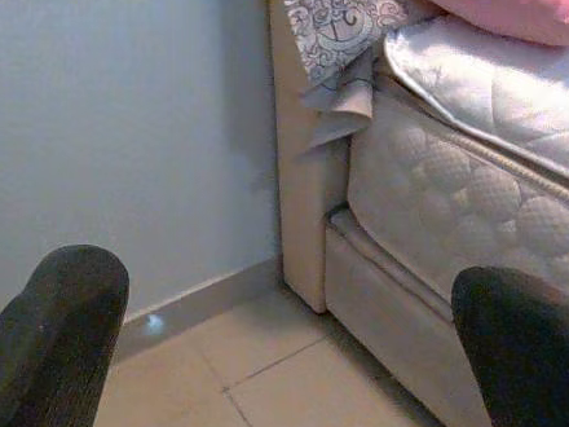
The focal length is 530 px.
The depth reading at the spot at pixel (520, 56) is 649 mm.
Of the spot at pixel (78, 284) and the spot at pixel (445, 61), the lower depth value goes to the spot at pixel (78, 284).
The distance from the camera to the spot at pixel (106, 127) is 799 mm.
